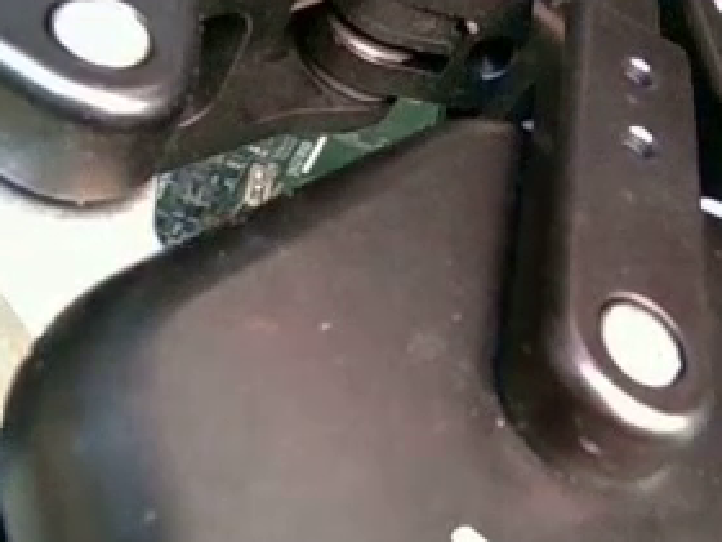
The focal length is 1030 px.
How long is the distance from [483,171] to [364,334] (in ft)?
0.08

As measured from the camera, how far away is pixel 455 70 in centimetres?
12.8

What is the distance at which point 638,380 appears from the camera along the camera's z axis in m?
0.07

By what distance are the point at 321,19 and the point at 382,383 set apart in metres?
0.07

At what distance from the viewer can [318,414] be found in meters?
0.07

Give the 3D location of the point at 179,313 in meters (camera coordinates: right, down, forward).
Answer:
(-0.011, 0.003, 0.066)

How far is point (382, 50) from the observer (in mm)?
126

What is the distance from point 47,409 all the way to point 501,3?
0.253 feet

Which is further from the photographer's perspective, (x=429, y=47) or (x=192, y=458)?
(x=429, y=47)

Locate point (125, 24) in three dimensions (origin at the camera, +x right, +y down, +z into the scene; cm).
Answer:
(-1.8, -1.9, 7.9)

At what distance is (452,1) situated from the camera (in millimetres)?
119

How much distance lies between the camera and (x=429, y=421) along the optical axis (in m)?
0.07

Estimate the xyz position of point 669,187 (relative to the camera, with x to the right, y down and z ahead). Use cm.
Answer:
(2.6, -0.7, 8.4)

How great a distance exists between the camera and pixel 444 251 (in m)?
0.08

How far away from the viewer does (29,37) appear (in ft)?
0.24

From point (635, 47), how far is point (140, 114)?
0.05 m

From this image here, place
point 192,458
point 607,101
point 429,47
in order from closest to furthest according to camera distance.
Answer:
point 192,458
point 607,101
point 429,47

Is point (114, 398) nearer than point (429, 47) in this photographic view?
Yes

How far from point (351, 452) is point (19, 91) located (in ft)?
0.11

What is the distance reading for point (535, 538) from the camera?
64 millimetres

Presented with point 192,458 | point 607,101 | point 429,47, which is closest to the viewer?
point 192,458

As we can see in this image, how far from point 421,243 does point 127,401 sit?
27 millimetres
